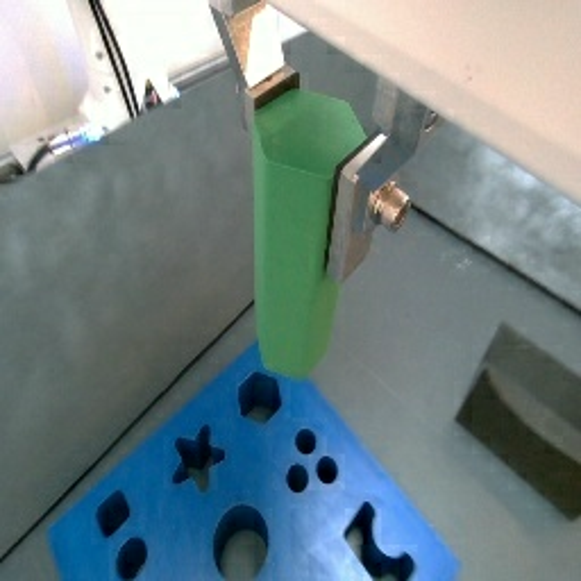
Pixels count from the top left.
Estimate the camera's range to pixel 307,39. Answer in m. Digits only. 0.526
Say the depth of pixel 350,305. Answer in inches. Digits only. 18.6
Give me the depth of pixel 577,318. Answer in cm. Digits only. 46.9
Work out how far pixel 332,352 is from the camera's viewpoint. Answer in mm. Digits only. 432
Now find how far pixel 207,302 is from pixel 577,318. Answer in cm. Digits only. 48.5
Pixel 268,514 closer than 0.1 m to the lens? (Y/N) N
